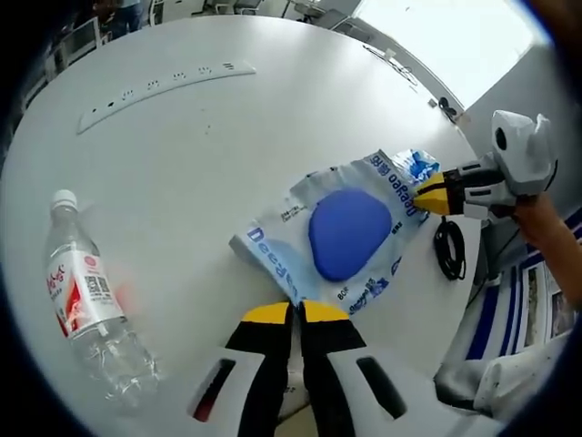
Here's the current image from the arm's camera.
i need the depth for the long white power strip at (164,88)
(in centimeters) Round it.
17 centimeters.
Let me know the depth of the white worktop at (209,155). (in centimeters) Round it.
16 centimeters.
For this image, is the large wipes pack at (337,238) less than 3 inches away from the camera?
No.
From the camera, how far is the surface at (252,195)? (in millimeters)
164 millimeters.
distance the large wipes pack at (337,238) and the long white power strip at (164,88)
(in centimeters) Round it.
29 centimeters.
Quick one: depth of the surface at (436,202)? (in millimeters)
170 millimeters.
